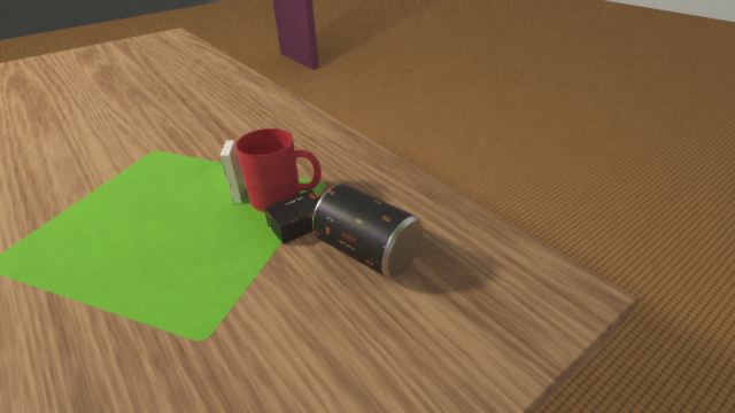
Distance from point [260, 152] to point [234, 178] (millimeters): 53
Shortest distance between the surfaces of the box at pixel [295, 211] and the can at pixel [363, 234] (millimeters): 17
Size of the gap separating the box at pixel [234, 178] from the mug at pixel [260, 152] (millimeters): 9
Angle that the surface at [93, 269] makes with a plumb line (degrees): 90
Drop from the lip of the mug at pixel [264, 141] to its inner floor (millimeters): 87
